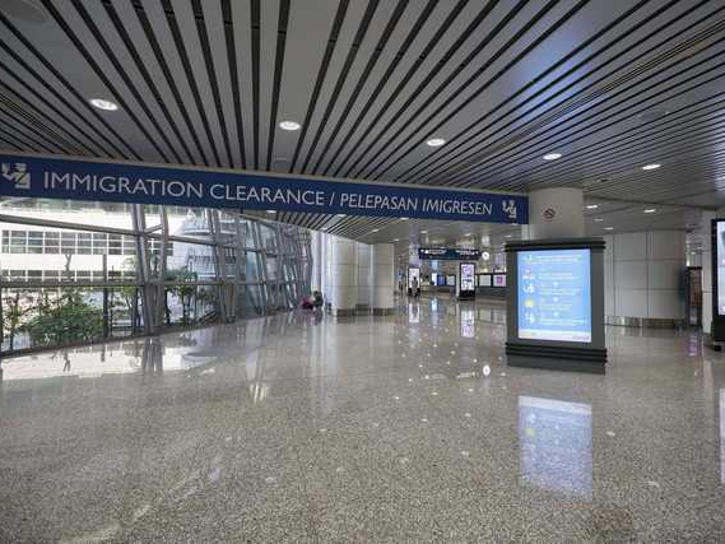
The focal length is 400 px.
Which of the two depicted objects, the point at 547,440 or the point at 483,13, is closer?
the point at 483,13

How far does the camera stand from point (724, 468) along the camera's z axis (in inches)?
133

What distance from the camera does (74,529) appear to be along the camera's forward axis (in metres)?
2.64

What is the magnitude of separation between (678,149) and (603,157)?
0.93 meters

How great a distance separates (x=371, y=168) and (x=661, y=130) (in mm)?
4052

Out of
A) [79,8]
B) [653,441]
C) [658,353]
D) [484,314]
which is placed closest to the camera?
[79,8]

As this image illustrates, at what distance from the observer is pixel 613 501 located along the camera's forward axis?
9.51ft

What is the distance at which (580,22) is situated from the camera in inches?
113

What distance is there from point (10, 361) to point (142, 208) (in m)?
5.07

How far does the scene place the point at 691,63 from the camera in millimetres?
3376

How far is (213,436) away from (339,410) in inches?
58.7

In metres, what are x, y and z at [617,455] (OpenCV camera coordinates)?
(2.34, 1.68, 3.65)

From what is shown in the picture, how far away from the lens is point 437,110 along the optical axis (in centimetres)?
444

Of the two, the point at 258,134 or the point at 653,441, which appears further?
the point at 258,134

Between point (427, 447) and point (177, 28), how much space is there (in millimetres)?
4120

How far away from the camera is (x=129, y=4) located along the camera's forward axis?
2739 millimetres

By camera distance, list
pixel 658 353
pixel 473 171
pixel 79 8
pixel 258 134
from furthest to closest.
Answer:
pixel 658 353 → pixel 473 171 → pixel 258 134 → pixel 79 8

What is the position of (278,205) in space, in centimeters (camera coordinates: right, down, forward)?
(-145, -115, 697)

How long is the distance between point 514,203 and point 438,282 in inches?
1674

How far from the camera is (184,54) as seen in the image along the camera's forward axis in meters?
3.38

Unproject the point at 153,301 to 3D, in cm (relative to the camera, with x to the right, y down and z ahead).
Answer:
(-613, 86, 1188)

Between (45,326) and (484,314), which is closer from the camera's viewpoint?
(45,326)

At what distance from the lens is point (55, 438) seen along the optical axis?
164 inches
